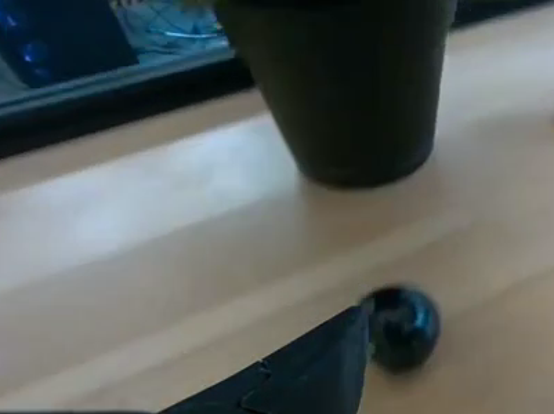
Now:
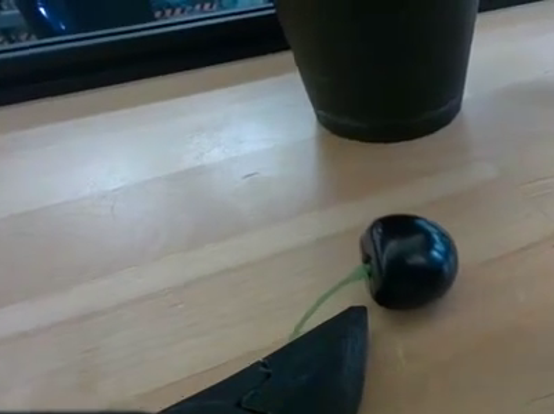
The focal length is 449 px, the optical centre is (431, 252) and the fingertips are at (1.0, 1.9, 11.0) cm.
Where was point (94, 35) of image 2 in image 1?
[82, 83]
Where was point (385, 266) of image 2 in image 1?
[374, 335]
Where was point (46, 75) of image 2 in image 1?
[38, 127]
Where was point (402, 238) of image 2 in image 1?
[391, 310]
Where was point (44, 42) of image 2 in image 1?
[38, 93]
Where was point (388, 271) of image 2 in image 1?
[377, 339]
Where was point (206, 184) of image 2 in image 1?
[202, 243]
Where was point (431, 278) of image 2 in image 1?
[418, 343]
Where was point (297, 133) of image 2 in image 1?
[282, 181]
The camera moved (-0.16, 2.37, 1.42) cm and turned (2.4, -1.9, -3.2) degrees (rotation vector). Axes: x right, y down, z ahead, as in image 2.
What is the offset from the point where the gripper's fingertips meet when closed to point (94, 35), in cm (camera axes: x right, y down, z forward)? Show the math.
Match in image 1: (82, 83)
Lens distortion: small
With the camera's turn undone = (82, 83) rotated by (-2.4, 1.9, 3.2) degrees = (119, 90)
Parallax in y = 90 - 35 = 55 px
Pixels from centre = 90 - 252 = -162 px
Depth = (focal length · move down - pixels from centre · move ahead) / parallax = (449 · 2.37 - (-162) · 1.42) / 55 = (1064.13 - (-230.04)) / 55 = 1294.17 / 55 = 23.5 cm
Right of the camera ≈ -17.9 cm
Down from the camera ≈ -11.6 cm
From the fingertips = (right, down, depth) - fingertips = (-17.9, -11.6, 23.5) - (1.0, 1.9, 11.0) = (-18.9, -13.5, 12.5) cm
Is that point where the fingertips would close? no
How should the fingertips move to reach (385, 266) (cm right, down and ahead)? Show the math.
Match in image 1: (374, 335)
Lens distortion: small
With the camera's turn undone = (374, 335) rotated by (-2.4, 1.9, 3.2) degrees = (384, 351)
Parallax in y = 351 - 266 = 85 px
Pixels from centre = 351 - 252 = 99 px
Depth = (focal length · move down - pixels from centre · move ahead) / parallax = (449 · 2.37 - 99 · 1.42) / 85 = (1064.13 - 140.58) / 85 = 923.55 / 85 = 10.9 cm
Right of the camera = (x - centre x) · depth / focal length = (385 - 431) · 10.9 / 449 = -1.1 cm
Down from the camera = (y - centre y) · depth / focal length = (266 - 252) · 10.9 / 449 = 0.3 cm
From the fingertips = (right, down, depth) - fingertips = (-1.1, 0.3, 10.9) - (1.0, 1.9, 11.0) = (-2.1, -1.6, -0.1) cm
Is that point where the fingertips would close? maybe
